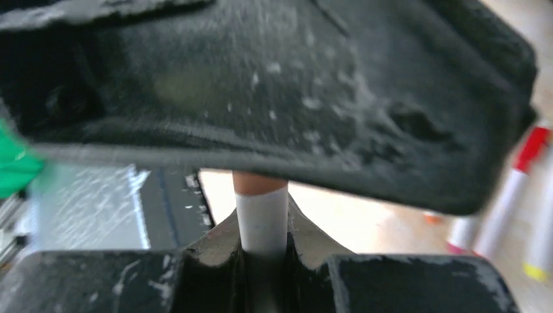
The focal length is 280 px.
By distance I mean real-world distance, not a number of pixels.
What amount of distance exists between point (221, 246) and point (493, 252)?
21.7 cm

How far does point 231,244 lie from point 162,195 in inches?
14.32

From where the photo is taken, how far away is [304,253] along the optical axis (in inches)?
2.81

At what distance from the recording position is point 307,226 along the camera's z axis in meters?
0.097

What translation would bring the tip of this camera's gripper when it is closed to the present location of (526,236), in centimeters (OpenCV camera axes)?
(17.7, 3.4, 4.4)

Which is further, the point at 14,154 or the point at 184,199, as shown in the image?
the point at 14,154

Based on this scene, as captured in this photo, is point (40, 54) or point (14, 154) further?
point (14, 154)

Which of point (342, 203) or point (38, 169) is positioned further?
point (38, 169)

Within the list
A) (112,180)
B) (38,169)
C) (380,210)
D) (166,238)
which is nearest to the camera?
(380,210)

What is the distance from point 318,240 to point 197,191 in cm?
31.7

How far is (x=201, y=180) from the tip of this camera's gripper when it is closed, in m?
0.251

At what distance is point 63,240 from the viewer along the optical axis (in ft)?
1.778

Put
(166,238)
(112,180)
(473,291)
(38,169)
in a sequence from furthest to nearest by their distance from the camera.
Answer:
(38,169) > (112,180) > (166,238) > (473,291)

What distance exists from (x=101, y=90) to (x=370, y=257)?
5.1cm

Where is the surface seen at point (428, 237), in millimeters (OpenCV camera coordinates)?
(123, 64, 226)

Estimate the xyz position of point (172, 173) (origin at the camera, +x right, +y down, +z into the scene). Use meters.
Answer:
(-0.153, 0.022, 0.412)

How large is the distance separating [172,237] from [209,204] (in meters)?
0.074

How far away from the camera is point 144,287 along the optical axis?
3.2 centimetres

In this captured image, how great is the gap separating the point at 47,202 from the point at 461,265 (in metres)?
0.795

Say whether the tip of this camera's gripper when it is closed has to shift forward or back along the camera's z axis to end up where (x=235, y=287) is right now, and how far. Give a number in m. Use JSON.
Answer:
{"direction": "back", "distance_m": 0.089}

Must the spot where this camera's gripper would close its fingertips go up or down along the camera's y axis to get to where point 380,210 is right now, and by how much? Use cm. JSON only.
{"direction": "down", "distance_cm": 2.5}

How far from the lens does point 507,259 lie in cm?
19.7

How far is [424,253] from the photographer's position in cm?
22.5

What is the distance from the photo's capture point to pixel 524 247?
0.193 m

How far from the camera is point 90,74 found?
0.158 feet

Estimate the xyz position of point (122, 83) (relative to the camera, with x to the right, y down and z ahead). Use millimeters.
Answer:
(-27, -13, 49)

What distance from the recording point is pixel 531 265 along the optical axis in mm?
186
